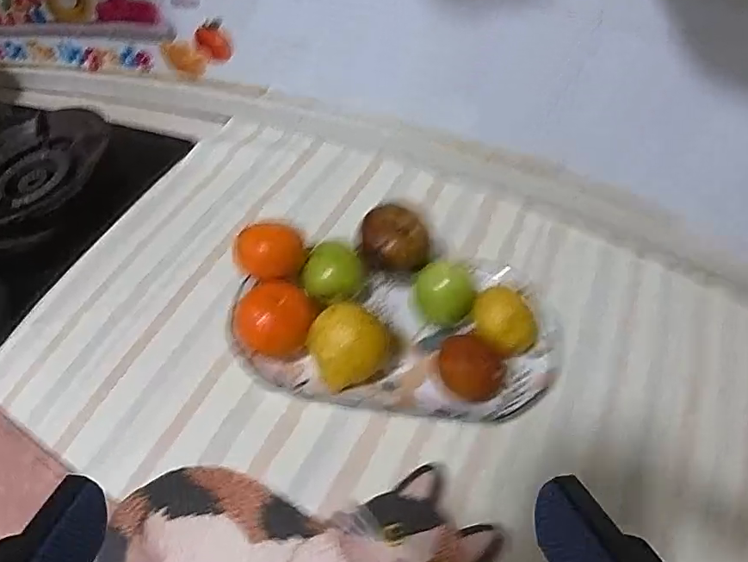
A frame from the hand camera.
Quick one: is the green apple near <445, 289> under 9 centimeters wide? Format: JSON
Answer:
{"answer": true}
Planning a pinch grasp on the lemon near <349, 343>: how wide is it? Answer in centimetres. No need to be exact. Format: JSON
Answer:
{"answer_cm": 5}
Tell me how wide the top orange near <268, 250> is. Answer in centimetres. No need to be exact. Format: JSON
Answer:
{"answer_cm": 6}
